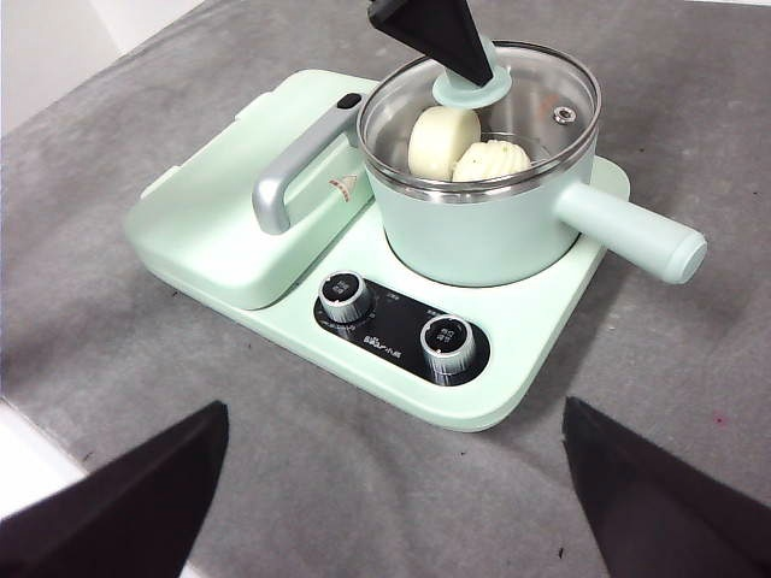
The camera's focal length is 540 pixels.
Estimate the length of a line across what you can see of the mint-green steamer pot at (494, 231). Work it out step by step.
Real span ≈ 16.0 cm
Opposite edges: (528, 43), (532, 273)
Span in pixels = √((532 - 528)² + (273 - 43)²) = 230 px
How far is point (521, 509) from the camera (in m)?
0.332
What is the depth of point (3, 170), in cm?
70.8
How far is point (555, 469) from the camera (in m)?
0.344
